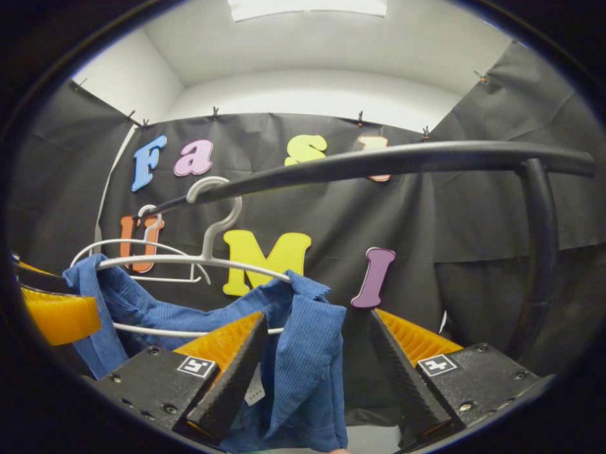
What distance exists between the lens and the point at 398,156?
88 millimetres

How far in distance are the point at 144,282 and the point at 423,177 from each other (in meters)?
1.365

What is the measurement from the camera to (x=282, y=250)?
73.2 centimetres

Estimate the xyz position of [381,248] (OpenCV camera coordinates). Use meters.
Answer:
(0.300, 0.093, 0.747)

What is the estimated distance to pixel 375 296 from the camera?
69.5 centimetres

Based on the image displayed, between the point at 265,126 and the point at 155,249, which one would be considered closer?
the point at 155,249

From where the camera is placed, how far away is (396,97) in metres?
1.384

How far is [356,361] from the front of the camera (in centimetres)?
62.6

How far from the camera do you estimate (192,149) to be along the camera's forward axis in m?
0.804

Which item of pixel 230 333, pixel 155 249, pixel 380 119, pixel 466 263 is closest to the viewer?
pixel 230 333

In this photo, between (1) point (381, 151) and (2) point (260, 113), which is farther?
(2) point (260, 113)

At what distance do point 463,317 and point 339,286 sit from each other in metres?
0.469

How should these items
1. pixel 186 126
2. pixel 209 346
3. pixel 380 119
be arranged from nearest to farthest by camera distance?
pixel 209 346 → pixel 186 126 → pixel 380 119

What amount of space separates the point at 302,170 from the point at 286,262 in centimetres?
62.9

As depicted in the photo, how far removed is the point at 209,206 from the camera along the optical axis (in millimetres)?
757

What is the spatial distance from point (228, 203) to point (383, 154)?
0.756 metres

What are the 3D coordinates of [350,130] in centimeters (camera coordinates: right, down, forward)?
(23.3, -55.3, 91.5)

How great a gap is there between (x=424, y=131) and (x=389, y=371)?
1.322 m

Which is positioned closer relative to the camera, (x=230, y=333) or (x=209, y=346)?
(x=209, y=346)

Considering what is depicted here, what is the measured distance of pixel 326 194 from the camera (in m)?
0.799

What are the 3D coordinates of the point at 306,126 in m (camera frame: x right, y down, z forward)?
(0.012, -0.557, 0.903)

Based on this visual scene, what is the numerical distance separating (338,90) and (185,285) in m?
1.913

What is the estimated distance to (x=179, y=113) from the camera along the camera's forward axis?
56.50 inches
